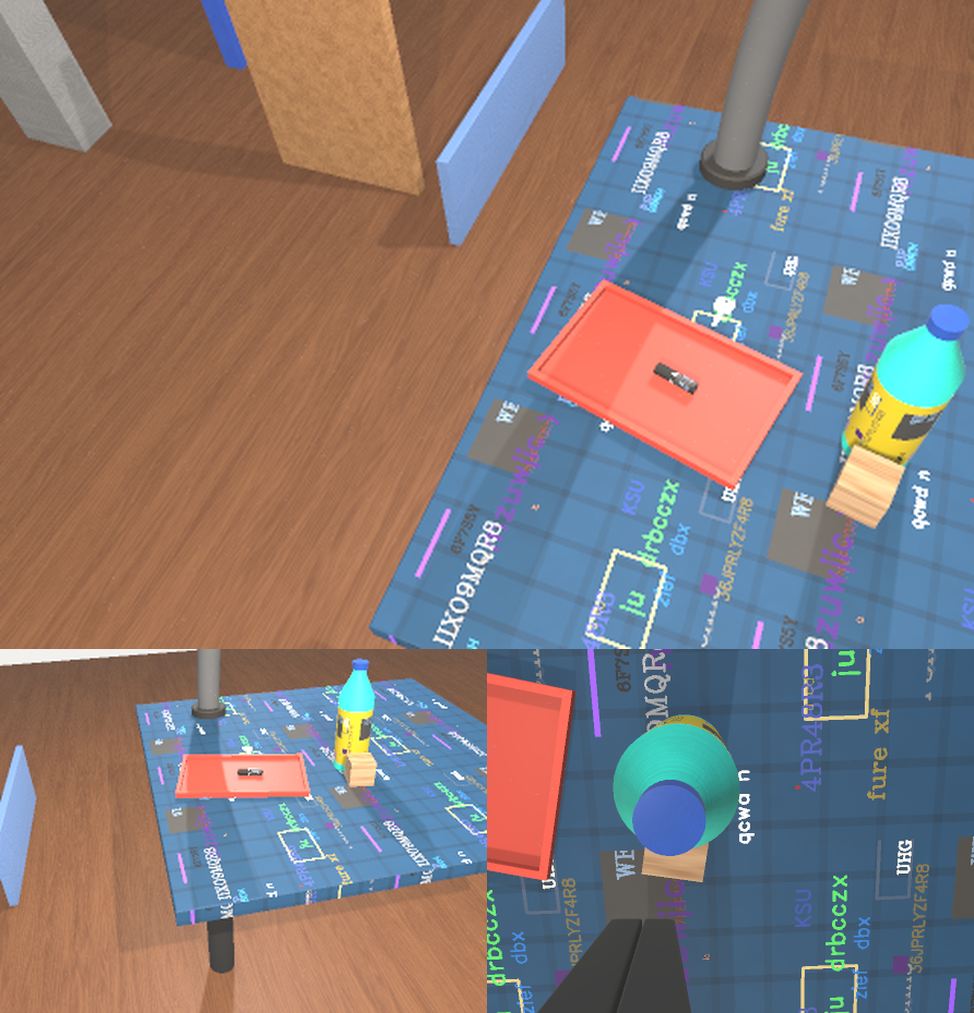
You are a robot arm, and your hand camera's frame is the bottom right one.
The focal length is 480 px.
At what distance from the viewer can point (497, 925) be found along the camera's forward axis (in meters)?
0.43

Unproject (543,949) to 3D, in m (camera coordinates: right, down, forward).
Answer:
(-0.175, 0.110, 0.445)

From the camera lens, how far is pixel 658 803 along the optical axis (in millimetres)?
192

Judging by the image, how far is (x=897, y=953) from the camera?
468mm

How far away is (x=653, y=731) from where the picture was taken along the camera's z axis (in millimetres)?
247

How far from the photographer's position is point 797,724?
40.2cm

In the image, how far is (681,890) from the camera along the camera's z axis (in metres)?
0.44

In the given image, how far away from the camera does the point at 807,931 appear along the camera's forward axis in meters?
0.46

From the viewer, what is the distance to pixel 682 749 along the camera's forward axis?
232mm

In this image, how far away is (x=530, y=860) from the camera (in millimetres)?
417

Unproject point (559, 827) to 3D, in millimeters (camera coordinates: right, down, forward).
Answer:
(-150, -3, 414)
